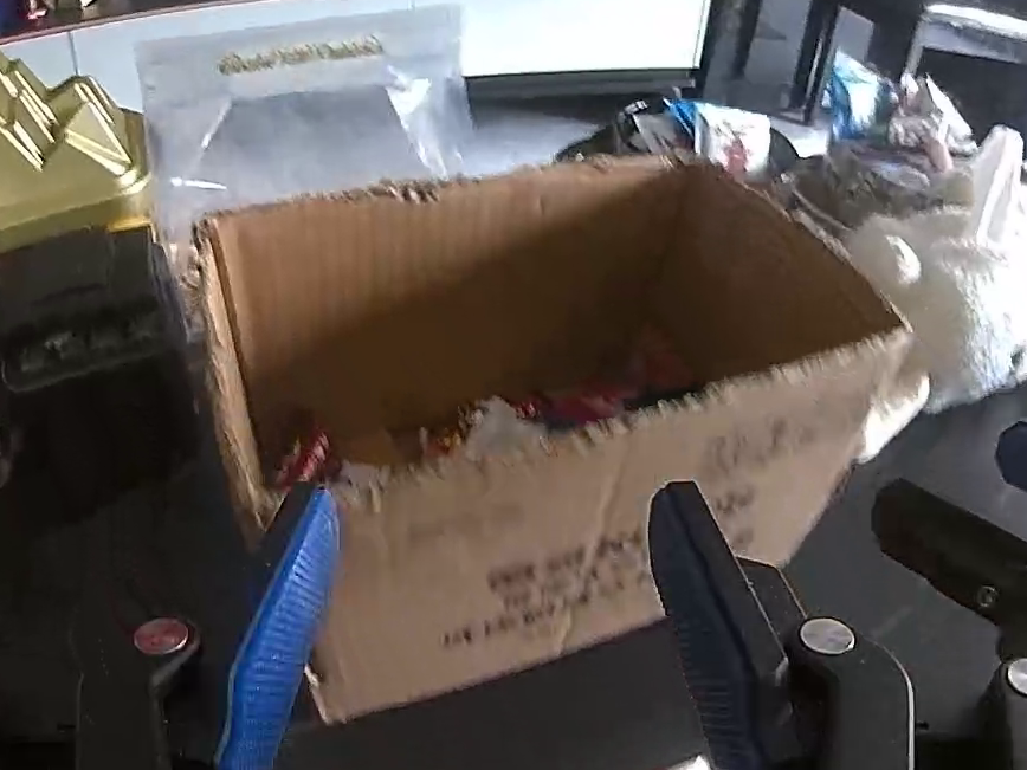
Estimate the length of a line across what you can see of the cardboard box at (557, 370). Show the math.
Physical size ≈ 19.9 cm
Edge pixels: (506, 177), (627, 629)
Apparent size = √((627 - 506)² + (629 - 177)²) = 468 px
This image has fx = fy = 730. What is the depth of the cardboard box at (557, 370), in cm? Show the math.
Depth = focal length × physical size / apparent size = 730 × 19.9 / 468 = 31.0 cm
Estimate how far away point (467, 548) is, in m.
0.200
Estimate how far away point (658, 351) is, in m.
0.392
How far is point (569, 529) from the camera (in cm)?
21.4
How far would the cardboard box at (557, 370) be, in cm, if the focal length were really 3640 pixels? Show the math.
Depth = focal length × physical size / apparent size = 3640 × 19.9 / 468 = 154.8 cm
